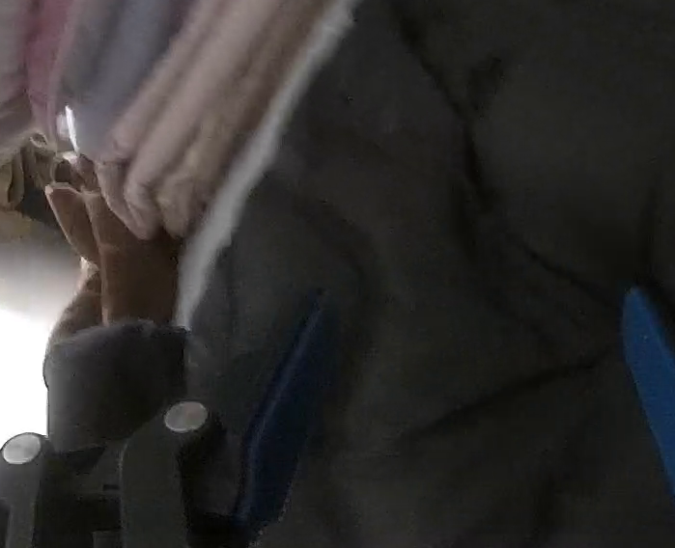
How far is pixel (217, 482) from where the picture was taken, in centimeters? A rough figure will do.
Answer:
Close to 8 centimeters.
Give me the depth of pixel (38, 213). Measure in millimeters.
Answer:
Maybe 2116 millimeters.
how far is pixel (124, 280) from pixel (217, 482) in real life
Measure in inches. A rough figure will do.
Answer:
Around 21 inches.
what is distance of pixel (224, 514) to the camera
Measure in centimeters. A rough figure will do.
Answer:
It's about 7 centimeters away.
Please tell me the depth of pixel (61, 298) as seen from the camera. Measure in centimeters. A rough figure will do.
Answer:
Around 210 centimeters.
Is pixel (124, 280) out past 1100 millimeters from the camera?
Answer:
No
